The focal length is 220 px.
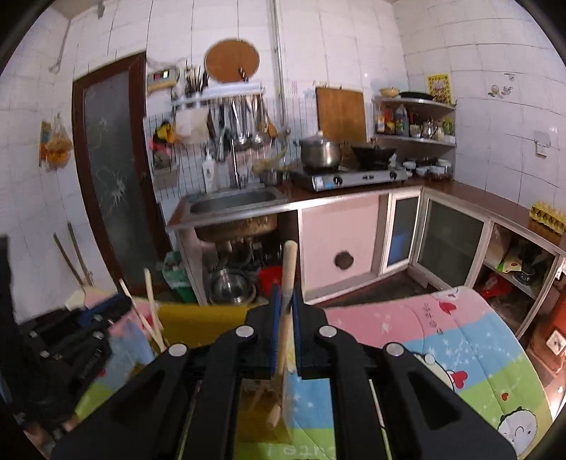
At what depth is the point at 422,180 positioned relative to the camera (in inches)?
53.24

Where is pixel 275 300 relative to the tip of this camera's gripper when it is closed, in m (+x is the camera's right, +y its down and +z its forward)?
(-0.005, -0.003, -0.027)

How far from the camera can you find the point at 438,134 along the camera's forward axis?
49.75 inches

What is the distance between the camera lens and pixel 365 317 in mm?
340

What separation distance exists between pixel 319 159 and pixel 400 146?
3.464 ft

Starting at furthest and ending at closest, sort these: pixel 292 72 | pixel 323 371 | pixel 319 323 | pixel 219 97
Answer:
1. pixel 292 72
2. pixel 219 97
3. pixel 319 323
4. pixel 323 371

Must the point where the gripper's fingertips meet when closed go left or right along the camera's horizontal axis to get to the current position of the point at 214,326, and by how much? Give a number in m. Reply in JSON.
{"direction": "left", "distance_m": 0.066}

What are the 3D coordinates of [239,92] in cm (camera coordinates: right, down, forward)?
(-28.1, -88.7, 115.6)

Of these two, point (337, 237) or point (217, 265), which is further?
point (217, 265)

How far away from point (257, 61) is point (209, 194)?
3.217 feet

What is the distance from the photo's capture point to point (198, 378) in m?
0.062

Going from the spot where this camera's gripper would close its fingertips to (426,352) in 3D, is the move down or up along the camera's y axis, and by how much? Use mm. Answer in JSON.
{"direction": "down", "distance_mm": 149}

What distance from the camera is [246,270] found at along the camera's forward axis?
4.370ft

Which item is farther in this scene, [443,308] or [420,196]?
[420,196]

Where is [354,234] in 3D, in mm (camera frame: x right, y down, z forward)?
(426, 15, 1275)

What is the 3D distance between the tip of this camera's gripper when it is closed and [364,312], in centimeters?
28.6

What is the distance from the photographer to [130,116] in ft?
3.381

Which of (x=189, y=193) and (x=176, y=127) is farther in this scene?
(x=189, y=193)

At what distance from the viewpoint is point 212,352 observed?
64 millimetres

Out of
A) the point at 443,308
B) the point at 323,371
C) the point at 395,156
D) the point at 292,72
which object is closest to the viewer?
the point at 323,371

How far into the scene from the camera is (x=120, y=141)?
3.538ft

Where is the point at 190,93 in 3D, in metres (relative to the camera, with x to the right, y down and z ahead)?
(-0.573, -0.854, 1.054)

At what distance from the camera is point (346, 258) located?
1.320m

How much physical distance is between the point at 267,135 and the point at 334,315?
124.1cm

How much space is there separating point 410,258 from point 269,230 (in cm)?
111.4

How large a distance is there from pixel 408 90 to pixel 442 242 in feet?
5.013

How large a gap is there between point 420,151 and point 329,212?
1.289m
